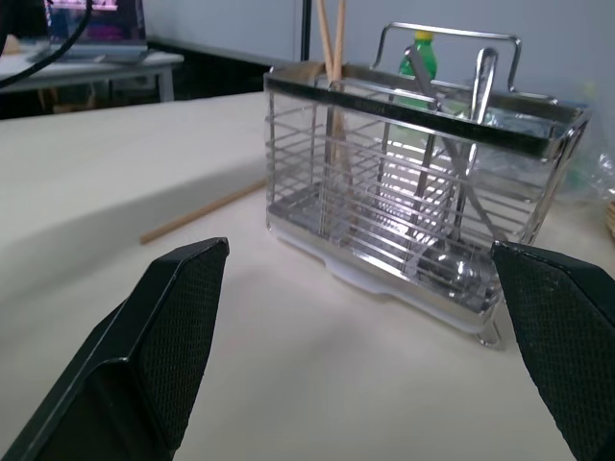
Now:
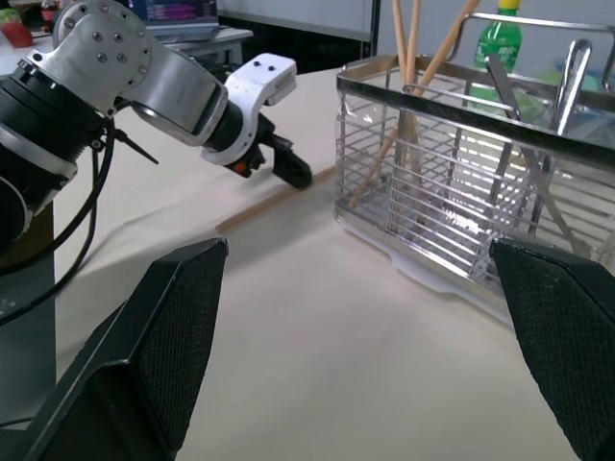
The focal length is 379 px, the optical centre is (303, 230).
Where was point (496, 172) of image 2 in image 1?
[422, 164]
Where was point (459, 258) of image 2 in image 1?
[393, 257]
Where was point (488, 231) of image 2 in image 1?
[419, 226]
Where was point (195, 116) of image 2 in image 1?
moved
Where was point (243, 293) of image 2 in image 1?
hidden
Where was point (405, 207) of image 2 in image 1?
[336, 208]
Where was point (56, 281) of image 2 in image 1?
out of view
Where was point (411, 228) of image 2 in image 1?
[344, 229]
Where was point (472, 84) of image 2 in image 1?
[395, 89]
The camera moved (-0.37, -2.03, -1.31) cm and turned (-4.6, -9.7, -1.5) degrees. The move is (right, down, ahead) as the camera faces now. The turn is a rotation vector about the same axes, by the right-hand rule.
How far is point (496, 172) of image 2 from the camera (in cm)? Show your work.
In image 1: (422, 164)
Lens distortion: small
Without the rotation = (422, 164) rotated by (4.6, 9.7, 1.5) degrees = (503, 130)
Parallax in y = 130 - 172 = -42 px
Pixels from centre = 130 - 230 = -100 px
Depth = (focal length * move down - pixels from centre * move ahead) / parallax = (379 * (-2.03) - (-100) * (-1.31)) / (-42) = (-769.37 - 131) / (-42) = -900.37 / (-42) = 21.4 cm
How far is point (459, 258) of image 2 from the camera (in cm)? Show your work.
In image 1: (393, 257)
Lens distortion: small
Without the rotation = (393, 257) rotated by (4.6, 9.7, 1.5) degrees = (464, 230)
Parallax in y = 230 - 258 = -28 px
Pixels from centre = 230 - 230 = 0 px
Depth = (focal length * move down - pixels from centre * move ahead) / parallax = (379 * (-2.03) - 0 * (-1.31)) / (-28) = (-769.37 - 0) / (-28) = -769.37 / (-28) = 27.5 cm
